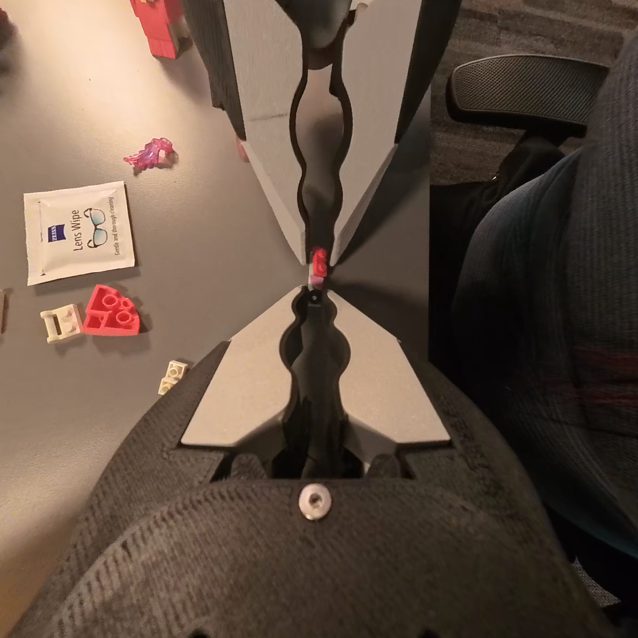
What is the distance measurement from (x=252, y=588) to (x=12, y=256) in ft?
0.639

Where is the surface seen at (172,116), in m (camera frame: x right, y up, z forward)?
(-0.093, 0.128, 0.169)

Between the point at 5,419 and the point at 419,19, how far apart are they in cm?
23.5

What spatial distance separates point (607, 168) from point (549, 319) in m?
0.082

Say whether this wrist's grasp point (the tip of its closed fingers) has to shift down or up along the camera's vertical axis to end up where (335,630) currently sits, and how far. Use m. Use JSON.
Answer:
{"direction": "down", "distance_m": 0.058}

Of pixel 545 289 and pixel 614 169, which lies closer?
pixel 614 169

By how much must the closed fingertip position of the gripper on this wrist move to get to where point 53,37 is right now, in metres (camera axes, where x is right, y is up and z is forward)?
(-0.170, 0.165, 0.019)

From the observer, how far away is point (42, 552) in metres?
0.115

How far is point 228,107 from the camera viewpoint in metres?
0.102

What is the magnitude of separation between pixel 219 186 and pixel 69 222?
3.20 inches

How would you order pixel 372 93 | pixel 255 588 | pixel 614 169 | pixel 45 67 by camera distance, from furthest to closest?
pixel 45 67 → pixel 614 169 → pixel 372 93 → pixel 255 588

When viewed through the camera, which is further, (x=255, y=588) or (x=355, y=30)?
(x=355, y=30)

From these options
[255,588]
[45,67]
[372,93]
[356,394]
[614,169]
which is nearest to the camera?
[255,588]

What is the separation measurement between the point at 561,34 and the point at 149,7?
2.035 meters

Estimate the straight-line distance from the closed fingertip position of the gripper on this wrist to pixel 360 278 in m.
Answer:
0.028

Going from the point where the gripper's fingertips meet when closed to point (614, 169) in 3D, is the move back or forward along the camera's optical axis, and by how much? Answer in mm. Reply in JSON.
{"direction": "back", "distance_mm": 23}

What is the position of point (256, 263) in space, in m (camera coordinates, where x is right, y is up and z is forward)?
(-0.036, 0.032, 0.155)

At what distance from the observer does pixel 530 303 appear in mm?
182

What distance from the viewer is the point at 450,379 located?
24.1 cm

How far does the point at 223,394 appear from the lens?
7.6 cm

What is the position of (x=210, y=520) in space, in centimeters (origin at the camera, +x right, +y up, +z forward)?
(-1.9, -3.6, 4.7)

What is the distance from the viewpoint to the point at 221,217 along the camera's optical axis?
15.8 centimetres

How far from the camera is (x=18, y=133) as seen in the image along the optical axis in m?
0.155

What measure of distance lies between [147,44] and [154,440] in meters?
0.253

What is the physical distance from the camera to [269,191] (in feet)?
0.404

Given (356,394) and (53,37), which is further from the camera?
(53,37)

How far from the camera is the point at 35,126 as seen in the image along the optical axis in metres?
0.157
